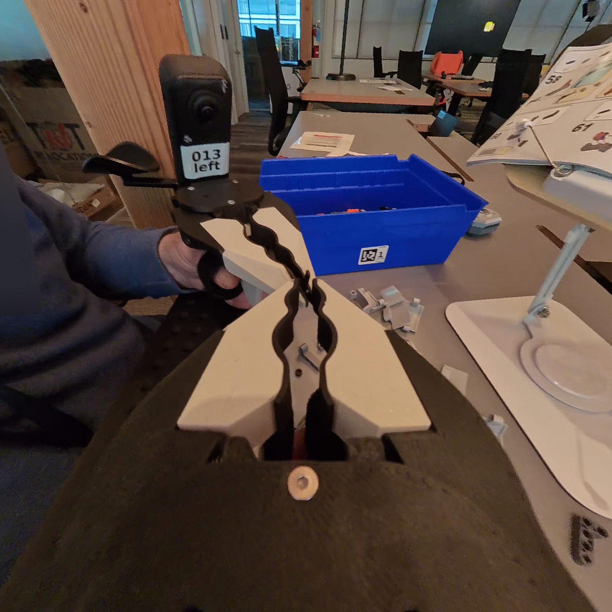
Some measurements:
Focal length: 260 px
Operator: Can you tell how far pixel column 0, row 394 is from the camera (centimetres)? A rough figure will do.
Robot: I'd say 17 cm.
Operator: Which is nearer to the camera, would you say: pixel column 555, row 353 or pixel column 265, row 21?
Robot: pixel column 555, row 353
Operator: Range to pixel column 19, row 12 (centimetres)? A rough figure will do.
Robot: Somewhere near 171 cm.
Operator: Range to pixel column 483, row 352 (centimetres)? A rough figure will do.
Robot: Looks like 29 cm.
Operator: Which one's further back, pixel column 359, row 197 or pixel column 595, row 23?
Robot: Pixel column 595, row 23 is more distant.
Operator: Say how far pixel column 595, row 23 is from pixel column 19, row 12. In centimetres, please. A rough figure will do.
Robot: I'd say 750 cm.
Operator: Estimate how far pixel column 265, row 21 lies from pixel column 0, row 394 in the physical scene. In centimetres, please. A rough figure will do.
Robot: Around 697 cm, point to point.
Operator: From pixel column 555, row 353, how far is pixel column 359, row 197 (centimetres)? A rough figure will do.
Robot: Looks like 39 cm.
